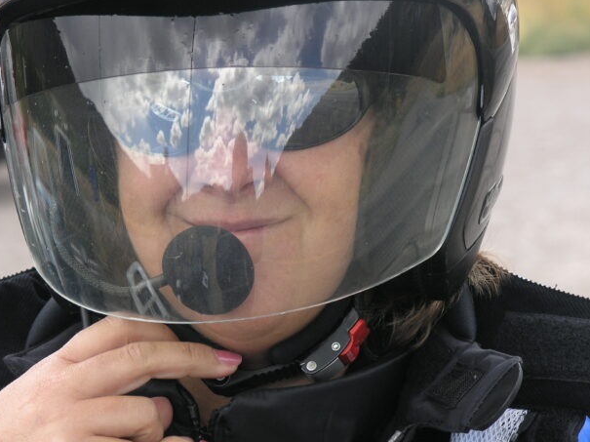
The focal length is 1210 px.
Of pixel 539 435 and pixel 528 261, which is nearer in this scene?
pixel 539 435

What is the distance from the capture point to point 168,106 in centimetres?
136

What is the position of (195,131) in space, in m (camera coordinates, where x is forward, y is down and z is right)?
(1.35, -0.10, -0.11)

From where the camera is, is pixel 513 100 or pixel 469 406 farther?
pixel 513 100

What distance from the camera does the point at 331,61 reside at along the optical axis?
1375 mm

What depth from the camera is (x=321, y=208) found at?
1403 mm

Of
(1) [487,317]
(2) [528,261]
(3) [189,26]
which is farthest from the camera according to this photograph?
(2) [528,261]

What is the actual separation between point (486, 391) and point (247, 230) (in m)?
0.34

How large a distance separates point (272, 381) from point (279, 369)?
22mm

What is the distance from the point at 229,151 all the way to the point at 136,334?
0.28 meters

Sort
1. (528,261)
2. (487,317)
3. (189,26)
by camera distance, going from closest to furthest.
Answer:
(189,26)
(487,317)
(528,261)

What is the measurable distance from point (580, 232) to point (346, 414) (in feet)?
18.0

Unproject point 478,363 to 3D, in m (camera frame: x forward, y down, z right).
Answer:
(1.46, 0.17, 0.22)

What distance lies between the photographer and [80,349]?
4.71 feet

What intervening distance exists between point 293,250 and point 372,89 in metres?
0.21

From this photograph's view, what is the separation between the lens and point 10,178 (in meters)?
1.62

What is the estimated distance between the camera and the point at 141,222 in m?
1.41

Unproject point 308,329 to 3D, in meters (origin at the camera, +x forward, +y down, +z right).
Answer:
(1.54, 0.14, 0.02)

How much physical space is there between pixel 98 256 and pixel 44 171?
0.44ft

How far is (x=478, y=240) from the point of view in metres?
1.61

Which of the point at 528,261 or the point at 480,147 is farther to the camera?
the point at 528,261

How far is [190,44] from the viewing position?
1348 mm

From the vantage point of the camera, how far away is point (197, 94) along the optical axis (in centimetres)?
135
